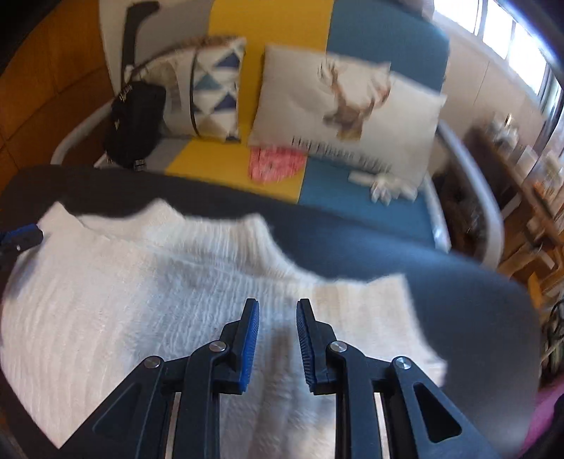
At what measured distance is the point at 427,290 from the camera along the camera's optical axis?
7.10 inches

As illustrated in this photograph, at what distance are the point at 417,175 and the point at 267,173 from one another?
1.378 feet

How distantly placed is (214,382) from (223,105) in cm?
62.1

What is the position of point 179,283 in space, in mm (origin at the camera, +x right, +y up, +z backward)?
(-72, -28, -146)

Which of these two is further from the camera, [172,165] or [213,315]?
[172,165]

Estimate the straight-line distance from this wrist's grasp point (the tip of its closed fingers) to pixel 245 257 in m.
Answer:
0.053

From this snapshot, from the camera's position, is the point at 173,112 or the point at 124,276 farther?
the point at 173,112

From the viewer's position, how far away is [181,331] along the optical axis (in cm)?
12.4

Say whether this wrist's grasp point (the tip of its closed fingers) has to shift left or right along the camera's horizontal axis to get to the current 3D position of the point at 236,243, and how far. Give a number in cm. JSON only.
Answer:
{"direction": "left", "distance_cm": 3.5}

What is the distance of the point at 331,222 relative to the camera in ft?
0.705

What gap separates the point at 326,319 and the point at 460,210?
3.416 feet

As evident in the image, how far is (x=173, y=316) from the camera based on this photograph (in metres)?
0.130

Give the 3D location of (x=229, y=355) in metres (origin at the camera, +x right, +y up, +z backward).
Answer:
(-0.018, -0.042, -0.073)

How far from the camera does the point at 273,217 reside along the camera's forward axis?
212mm

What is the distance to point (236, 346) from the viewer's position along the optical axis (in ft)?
0.250

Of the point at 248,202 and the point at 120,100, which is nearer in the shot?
the point at 248,202

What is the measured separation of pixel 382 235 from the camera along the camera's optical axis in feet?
0.700

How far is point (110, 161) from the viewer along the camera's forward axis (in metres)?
0.504

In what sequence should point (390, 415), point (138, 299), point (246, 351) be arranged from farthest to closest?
point (138, 299), point (246, 351), point (390, 415)

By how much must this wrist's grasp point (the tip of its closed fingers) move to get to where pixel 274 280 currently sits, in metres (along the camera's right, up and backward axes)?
(-0.004, 0.011, -0.026)

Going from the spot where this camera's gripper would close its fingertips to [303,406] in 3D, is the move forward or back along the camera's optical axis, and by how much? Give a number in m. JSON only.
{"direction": "back", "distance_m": 0.029}

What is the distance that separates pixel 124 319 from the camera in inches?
4.74

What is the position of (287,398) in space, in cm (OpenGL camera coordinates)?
(0.6, -8.9, -10.3)

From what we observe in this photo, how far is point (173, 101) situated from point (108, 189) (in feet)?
1.388

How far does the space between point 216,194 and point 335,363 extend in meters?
0.203

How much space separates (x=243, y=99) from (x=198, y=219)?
1.701 ft

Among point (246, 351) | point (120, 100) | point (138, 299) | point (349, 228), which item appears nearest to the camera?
point (246, 351)
